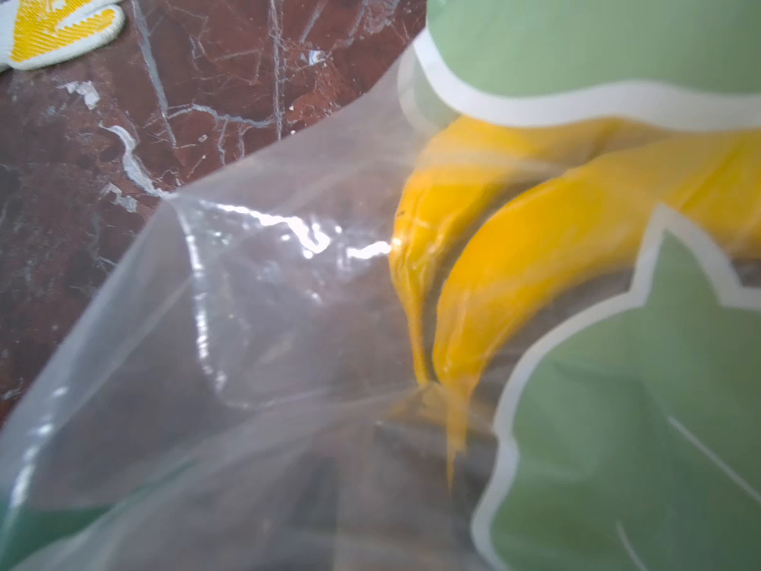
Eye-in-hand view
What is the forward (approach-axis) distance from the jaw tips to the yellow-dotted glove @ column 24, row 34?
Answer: 10.2 in
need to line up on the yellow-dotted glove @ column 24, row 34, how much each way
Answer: Left 12.1 in, up 5.7 in
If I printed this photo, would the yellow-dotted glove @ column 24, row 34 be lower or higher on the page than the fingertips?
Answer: Higher
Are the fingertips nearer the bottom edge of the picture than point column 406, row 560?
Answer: No
